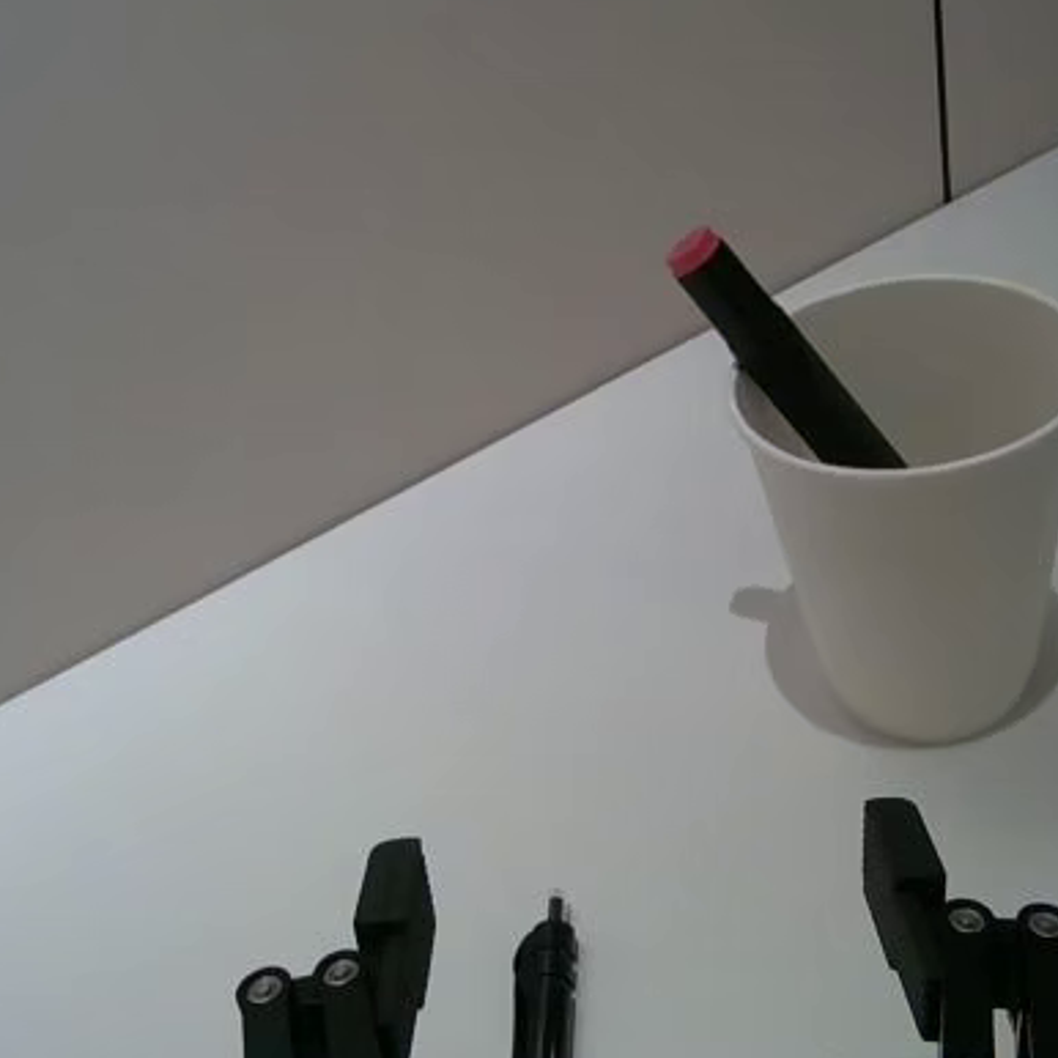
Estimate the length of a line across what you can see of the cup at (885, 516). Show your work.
Actual size ≈ 12.8 cm
Edges: (846, 707), (936, 277)
Size in the image = √((936 − 846)² + (707 − 277)²) = 439 px
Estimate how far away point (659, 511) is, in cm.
43.5
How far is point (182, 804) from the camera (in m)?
0.37
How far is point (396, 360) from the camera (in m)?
0.47
